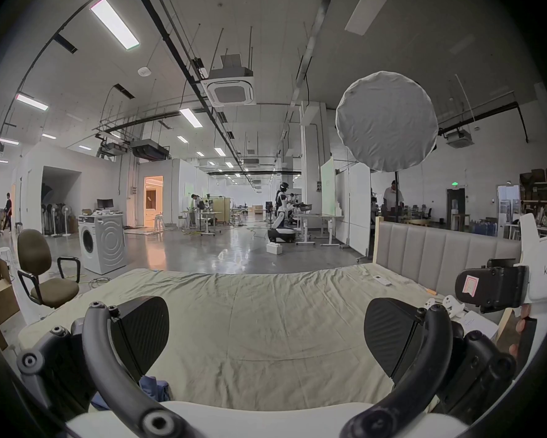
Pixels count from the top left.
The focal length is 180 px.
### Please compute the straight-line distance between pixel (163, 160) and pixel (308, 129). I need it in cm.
approx. 622.3 centimeters

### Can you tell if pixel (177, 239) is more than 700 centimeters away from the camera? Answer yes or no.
no

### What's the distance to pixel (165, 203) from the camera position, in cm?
approx. 646.3 centimeters

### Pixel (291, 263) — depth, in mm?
approx. 2948 millimeters

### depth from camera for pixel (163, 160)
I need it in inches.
approx. 253.5 inches

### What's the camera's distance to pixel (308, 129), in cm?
approx. 614.7 centimeters

